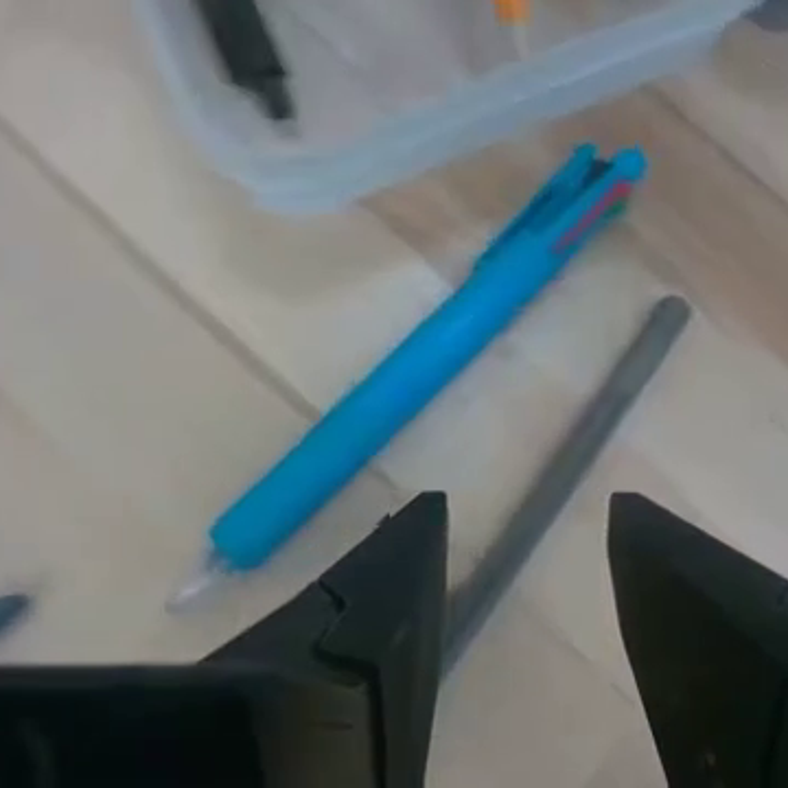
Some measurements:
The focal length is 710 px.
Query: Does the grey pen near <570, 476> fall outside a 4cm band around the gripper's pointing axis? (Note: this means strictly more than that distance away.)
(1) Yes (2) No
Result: (2) No
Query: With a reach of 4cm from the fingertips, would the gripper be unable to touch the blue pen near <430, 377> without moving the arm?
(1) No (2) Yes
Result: (2) Yes
